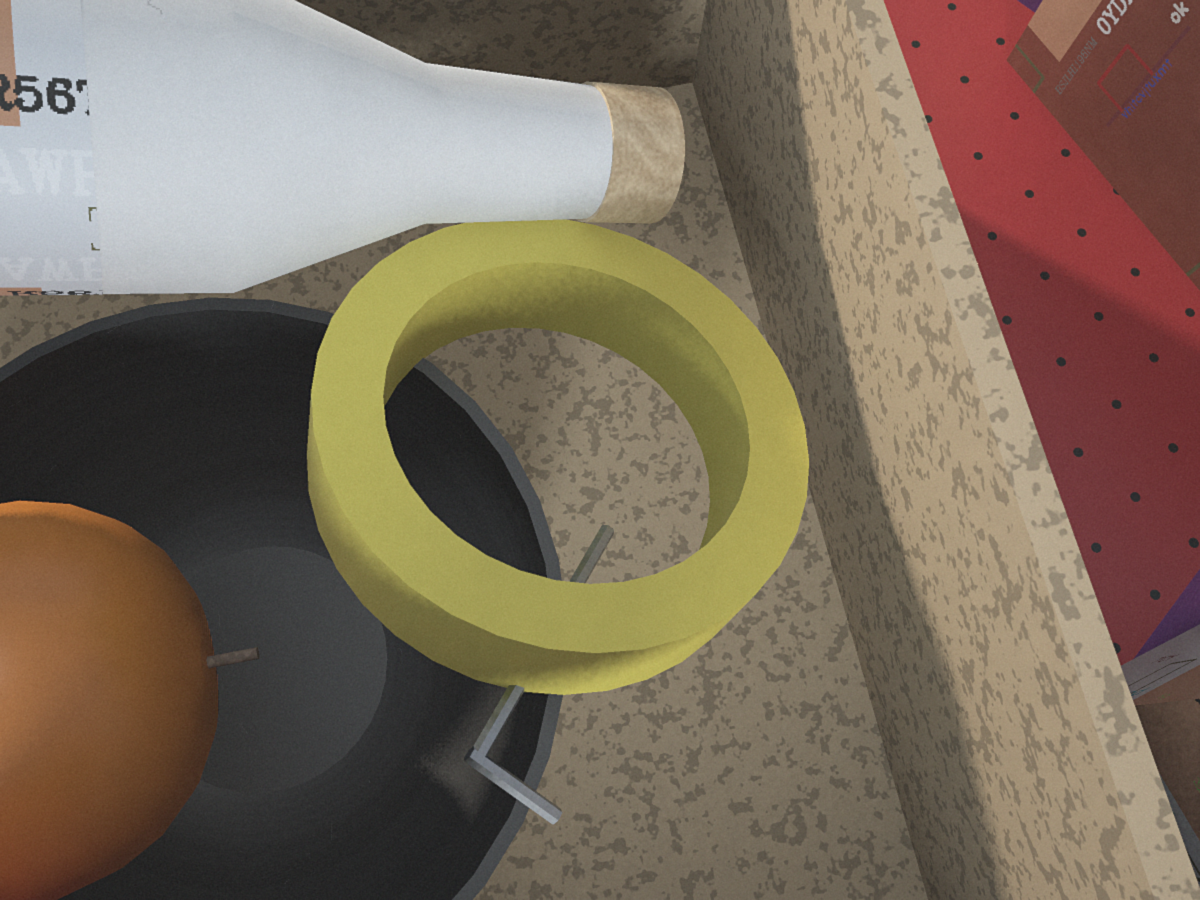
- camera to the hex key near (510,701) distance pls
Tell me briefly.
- Estimated at 20 cm.
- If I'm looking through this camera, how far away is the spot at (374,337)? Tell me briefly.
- 21 cm, roughly.
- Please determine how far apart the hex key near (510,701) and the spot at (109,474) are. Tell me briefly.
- Around 13 cm.
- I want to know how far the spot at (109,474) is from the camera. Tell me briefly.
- 27 cm.
